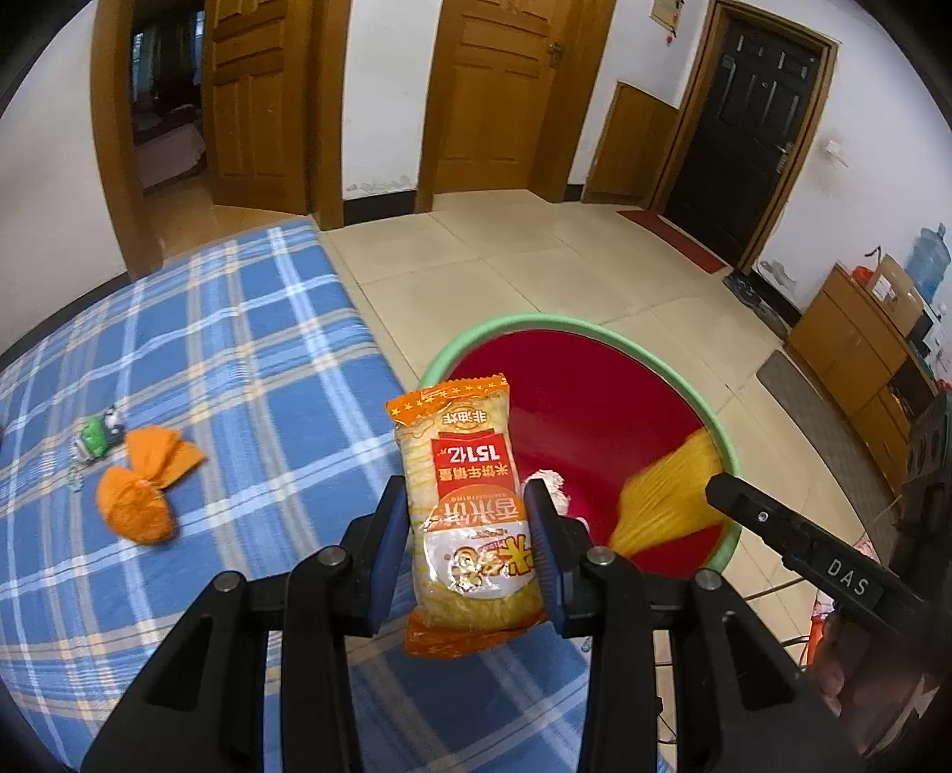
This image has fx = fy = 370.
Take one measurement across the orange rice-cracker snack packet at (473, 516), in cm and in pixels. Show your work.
True size: about 3.4 cm
Edges: (411, 523), (524, 511)
Apparent size = sqrt((524 - 411)^2 + (523 - 511)^2) = 114 px
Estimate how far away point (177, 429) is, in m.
0.16
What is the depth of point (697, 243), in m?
2.11
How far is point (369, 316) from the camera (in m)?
1.08
